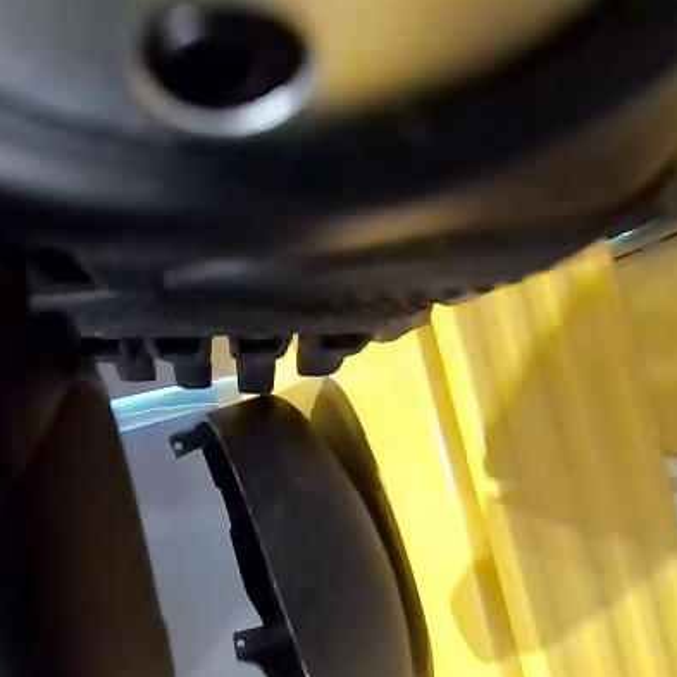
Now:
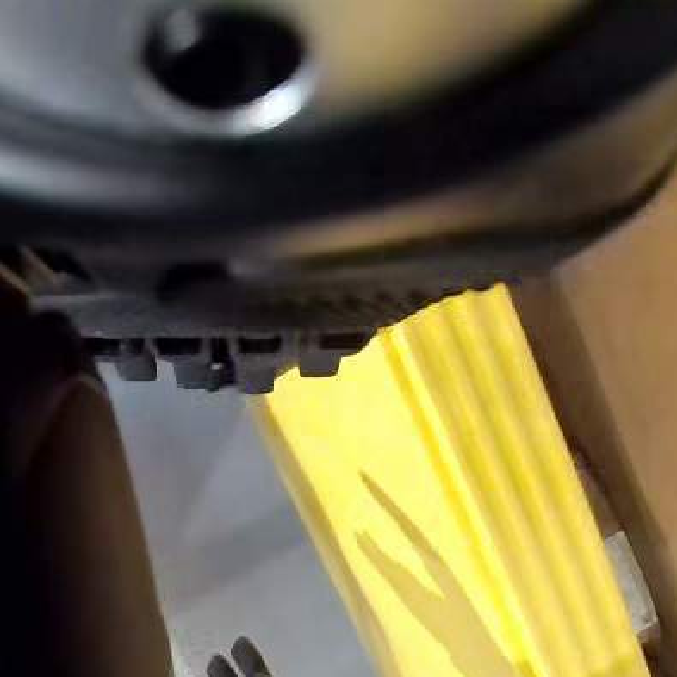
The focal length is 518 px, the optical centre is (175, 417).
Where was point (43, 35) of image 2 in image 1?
moved
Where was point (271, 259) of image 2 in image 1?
on the gripper
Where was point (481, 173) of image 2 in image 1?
on the gripper
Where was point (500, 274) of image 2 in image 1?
on the gripper
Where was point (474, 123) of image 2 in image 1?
on the gripper
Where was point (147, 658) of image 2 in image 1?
on the gripper
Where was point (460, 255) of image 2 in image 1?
on the gripper
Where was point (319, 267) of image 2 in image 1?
on the gripper
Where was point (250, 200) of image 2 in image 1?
on the gripper
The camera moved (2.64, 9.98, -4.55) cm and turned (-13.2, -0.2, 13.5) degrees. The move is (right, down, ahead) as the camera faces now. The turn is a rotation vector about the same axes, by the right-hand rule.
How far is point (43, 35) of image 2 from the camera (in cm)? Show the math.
Match in image 1: it moved, so can't triangulate
Depth by eye ≈ 4.4 cm
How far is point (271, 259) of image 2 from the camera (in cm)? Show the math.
Match in image 1: it moves with the camera, so can't triangulate
Depth by eye ≈ 5.8 cm
